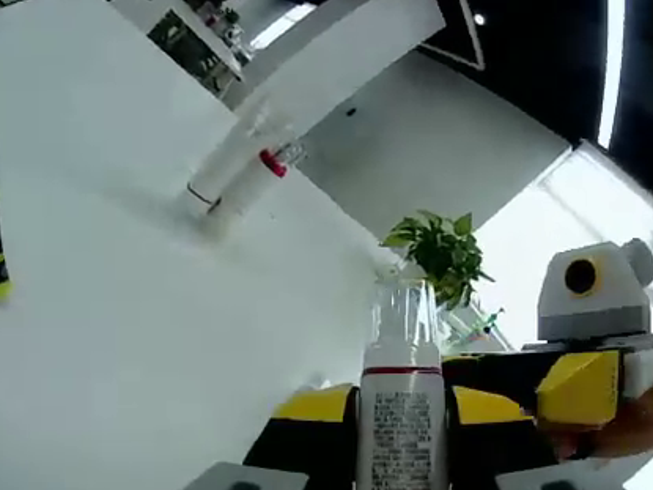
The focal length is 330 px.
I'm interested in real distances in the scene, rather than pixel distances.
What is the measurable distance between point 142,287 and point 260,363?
0.14 meters

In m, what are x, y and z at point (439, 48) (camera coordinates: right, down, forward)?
(1.200, -2.277, 3.180)

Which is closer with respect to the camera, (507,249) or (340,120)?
(507,249)

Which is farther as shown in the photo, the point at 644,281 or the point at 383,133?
the point at 383,133

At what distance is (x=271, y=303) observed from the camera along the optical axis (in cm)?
42.5

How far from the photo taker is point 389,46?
8.362 ft

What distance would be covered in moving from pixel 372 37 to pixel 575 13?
169.7 cm

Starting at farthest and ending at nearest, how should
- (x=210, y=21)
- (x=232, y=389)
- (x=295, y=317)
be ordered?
(x=210, y=21) > (x=295, y=317) > (x=232, y=389)

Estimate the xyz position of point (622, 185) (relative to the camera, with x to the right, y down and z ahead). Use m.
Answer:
(2.377, -0.492, 1.883)

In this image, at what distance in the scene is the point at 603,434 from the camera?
133mm

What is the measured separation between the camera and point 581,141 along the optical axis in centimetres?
217.6

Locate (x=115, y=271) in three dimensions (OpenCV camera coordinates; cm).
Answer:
(-18.1, 2.3, 24.0)

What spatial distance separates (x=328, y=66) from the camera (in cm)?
253.9

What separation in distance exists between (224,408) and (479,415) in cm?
21.7

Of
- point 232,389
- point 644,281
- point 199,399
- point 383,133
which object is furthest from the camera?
point 383,133

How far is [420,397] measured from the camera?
88 mm

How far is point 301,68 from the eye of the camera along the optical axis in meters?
2.47

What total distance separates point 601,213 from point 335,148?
2.68 m

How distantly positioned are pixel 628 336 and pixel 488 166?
2.83 m

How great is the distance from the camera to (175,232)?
0.35 m

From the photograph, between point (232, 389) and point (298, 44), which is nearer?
point (232, 389)

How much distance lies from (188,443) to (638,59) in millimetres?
2674

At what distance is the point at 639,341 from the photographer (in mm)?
103
